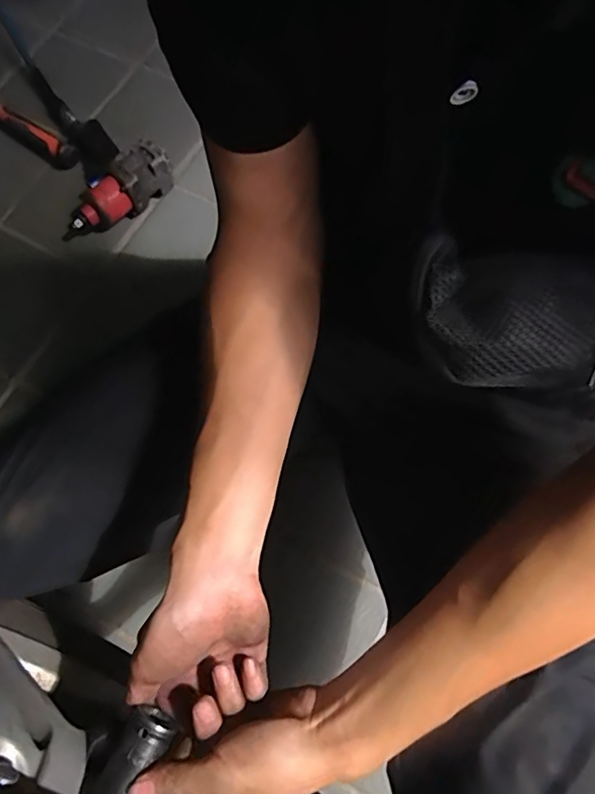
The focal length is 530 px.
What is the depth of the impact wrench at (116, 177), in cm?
88.6
